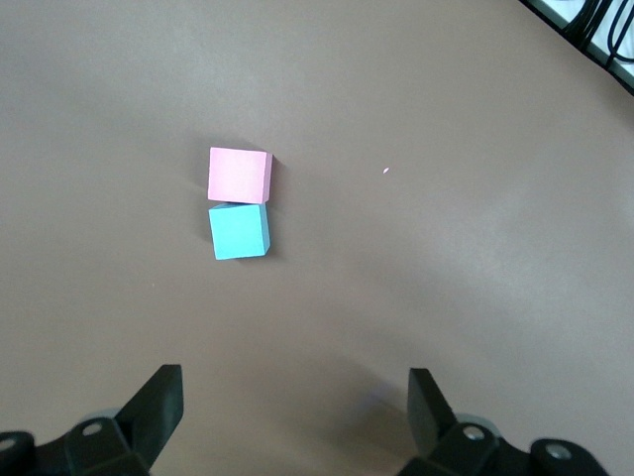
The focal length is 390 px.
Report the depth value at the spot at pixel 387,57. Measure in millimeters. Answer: It's roughly 470 millimeters from the lens.
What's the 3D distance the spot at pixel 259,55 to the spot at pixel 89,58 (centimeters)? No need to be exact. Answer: I'd say 21 centimeters.
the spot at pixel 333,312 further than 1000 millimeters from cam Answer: No.
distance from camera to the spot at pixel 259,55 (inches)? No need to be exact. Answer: Looks like 18 inches.
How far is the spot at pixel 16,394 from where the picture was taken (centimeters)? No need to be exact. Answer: Roughly 55 centimeters from the viewpoint.
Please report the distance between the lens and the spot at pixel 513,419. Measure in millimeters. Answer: Close to 573 millimeters.
